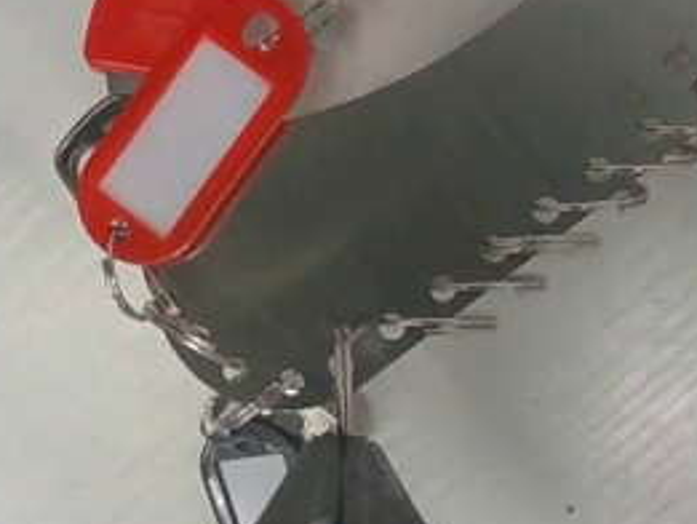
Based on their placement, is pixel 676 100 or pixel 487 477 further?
pixel 487 477

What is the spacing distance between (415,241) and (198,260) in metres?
0.037

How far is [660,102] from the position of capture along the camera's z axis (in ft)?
0.564

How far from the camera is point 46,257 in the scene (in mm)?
200

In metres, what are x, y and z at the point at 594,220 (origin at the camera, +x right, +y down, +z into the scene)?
(0.043, -0.007, 0.183)

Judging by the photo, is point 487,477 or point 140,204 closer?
point 140,204

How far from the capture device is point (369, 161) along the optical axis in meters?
0.177

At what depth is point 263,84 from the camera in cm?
16.9

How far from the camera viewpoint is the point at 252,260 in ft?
0.579

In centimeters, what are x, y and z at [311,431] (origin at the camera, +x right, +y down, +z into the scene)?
(-0.7, 3.1, 19.1)

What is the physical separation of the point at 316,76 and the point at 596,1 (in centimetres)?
4.9

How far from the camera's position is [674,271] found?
7.19 inches

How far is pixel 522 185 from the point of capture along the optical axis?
177 millimetres

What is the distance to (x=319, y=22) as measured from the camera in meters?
0.184

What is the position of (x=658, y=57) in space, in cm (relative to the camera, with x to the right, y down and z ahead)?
(5.0, -3.3, 17.1)

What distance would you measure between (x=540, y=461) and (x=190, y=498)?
68 mm

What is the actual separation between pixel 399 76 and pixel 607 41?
1.41 inches

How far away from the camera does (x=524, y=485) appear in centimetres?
19.2

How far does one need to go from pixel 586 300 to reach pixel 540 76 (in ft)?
0.132
